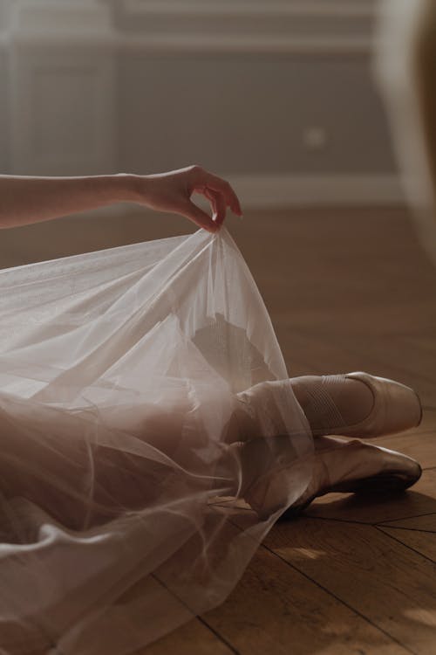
Input: More than 0.1m wide: is that true of the satin pointe shoe at pixel 356,470? Yes or no?
Output: No.
Input: How far is the satin pointe shoe at pixel 356,470 from me, looking through this camera in meters? Tell me briefly.
Output: Roughly 2.12m from the viewpoint.
